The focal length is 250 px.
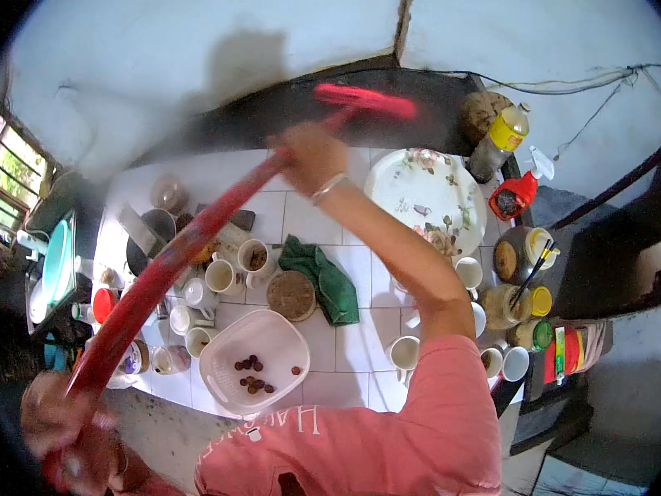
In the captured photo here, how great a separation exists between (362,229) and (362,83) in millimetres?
761

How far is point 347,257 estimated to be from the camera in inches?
23.92

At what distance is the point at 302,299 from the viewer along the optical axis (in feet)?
1.67

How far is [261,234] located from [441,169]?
0.53m

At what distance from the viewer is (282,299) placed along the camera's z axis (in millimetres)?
506

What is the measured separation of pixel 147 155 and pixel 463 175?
994 mm

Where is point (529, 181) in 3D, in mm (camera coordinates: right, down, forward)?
(488, -163, 467)

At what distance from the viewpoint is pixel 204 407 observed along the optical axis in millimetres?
501

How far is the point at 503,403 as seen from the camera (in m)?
0.47

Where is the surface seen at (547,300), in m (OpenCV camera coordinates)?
(0.501, 0.125, 0.419)

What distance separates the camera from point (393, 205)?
2.089ft

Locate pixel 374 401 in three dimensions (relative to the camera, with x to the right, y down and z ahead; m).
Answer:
(0.095, 0.350, 0.496)

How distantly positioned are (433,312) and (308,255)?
361 mm

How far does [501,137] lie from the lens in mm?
472

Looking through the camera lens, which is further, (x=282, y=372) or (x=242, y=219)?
(x=242, y=219)

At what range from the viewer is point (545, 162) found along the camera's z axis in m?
0.38

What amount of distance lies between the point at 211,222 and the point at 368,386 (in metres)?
0.50

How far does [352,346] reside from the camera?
1.773 feet

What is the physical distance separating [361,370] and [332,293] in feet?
0.62
